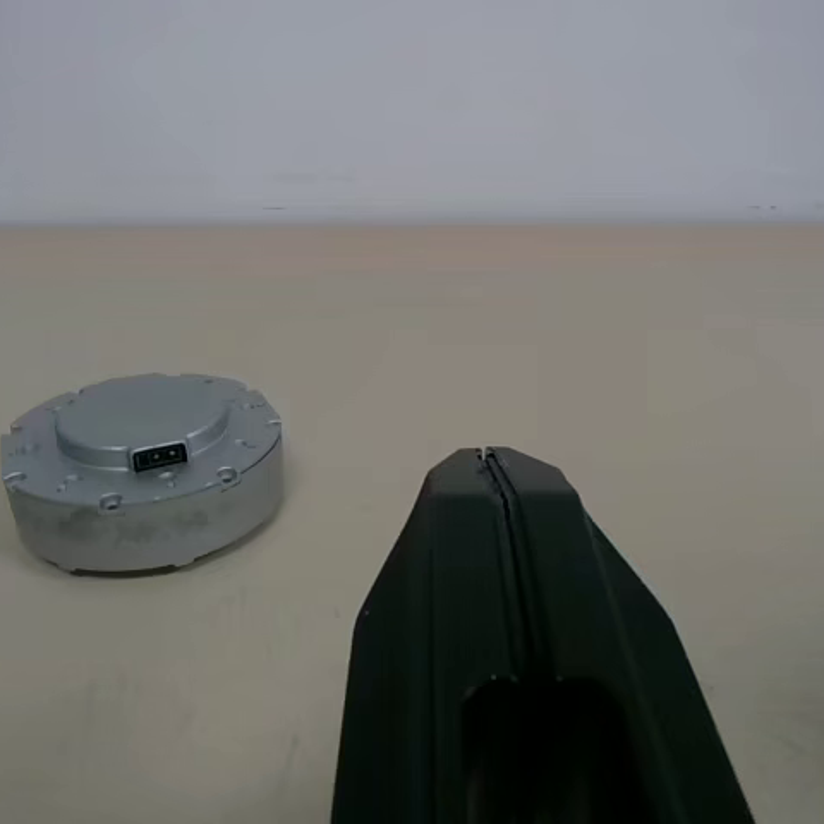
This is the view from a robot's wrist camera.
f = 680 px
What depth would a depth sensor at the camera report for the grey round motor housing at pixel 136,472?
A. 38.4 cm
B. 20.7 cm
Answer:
B
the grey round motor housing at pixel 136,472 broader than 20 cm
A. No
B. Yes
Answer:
A
